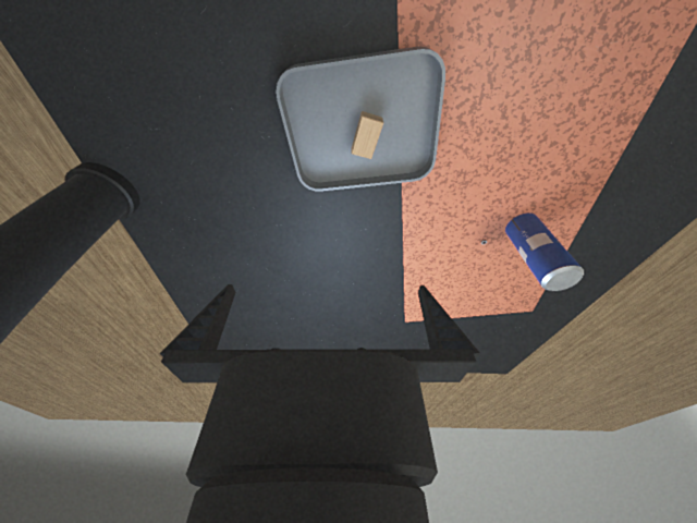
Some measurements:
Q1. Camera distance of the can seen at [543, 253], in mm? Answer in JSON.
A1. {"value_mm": 388}

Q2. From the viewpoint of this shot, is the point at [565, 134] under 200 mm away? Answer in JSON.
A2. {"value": false}

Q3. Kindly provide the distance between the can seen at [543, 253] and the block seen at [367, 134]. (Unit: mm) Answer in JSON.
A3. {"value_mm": 307}

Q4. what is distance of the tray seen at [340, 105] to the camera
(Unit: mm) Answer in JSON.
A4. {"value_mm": 335}

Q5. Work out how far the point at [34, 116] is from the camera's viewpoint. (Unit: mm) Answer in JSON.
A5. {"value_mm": 1032}

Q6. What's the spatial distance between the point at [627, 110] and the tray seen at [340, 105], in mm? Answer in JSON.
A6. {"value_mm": 373}

